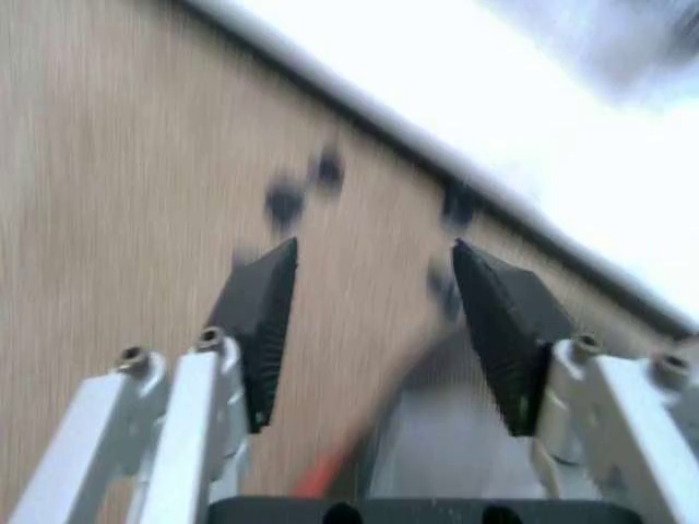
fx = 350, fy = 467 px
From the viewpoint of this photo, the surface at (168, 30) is 470 millimeters away.
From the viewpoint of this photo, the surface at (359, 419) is 408 millimeters away.
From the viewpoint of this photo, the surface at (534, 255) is 581 millimeters away.
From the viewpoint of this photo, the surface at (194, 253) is 397 millimeters away.
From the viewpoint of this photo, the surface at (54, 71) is 407 millimeters away.
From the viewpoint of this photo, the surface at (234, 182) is 444 millimeters away.
